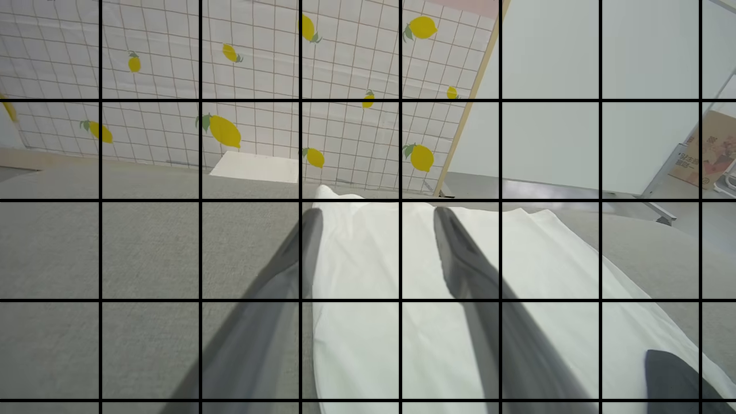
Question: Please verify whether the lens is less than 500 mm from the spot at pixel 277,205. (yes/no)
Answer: yes

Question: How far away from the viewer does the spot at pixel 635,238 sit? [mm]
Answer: 413 mm

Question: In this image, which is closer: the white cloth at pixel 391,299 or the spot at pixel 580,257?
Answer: the white cloth at pixel 391,299

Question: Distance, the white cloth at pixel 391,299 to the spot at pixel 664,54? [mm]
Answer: 1329 mm

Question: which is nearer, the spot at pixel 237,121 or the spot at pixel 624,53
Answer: the spot at pixel 237,121

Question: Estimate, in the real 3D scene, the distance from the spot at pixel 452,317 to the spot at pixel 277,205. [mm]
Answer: 208 mm

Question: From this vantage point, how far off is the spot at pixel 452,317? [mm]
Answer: 225 mm

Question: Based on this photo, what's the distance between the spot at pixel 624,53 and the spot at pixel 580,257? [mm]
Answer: 983 mm

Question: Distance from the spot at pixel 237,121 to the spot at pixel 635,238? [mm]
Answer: 862 mm

